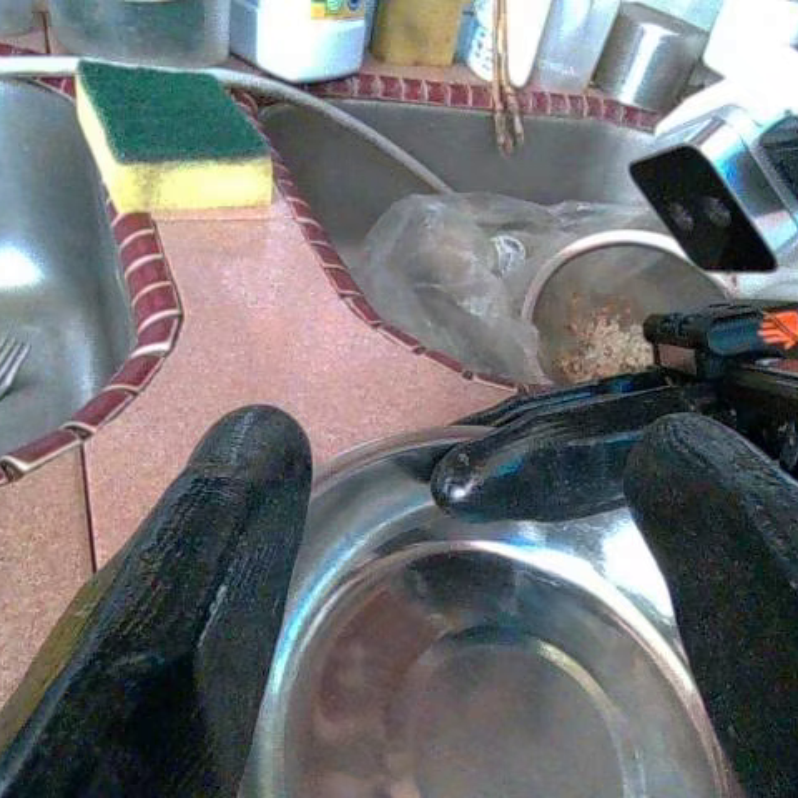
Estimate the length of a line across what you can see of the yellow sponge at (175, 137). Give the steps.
Actual size ~ 7.9 cm
Endpoints: (85, 137), (261, 137)
Apparent size = 261 - 85 = 176 px
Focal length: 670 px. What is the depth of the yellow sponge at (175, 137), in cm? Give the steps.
Depth = focal length * actual size / apparent size = 670 * 7.9 / 176 = 30.1 cm
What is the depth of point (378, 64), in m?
0.50
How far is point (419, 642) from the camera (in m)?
0.16
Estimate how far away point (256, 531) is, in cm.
7.7
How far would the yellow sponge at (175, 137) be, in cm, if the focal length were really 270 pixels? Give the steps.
Depth = focal length * actual size / apparent size = 270 * 7.9 / 176 = 12.1 cm
